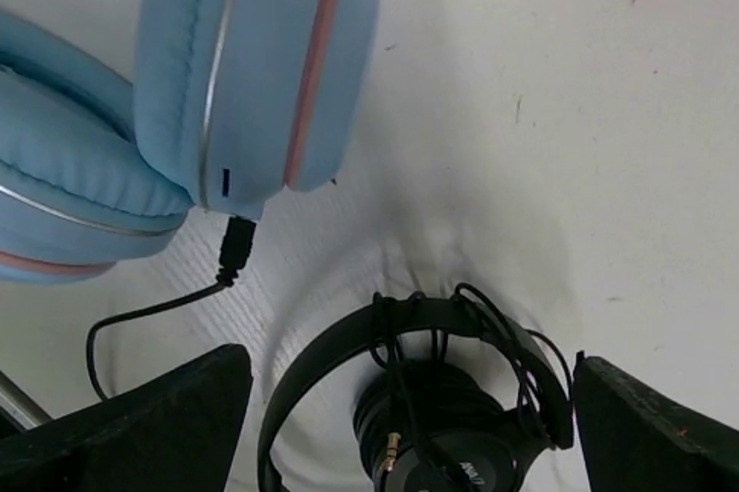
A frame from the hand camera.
Is the ear cup at 47,180 found on the right side of the jaws from the camera's view? Answer yes or no. Answer: No
how far in front of the tool tip is the ear cup at 47,180, along the approach Answer: The forward offset of the ear cup at 47,180 from the gripper's fingertips along the gripper's axis is 1.2 inches.
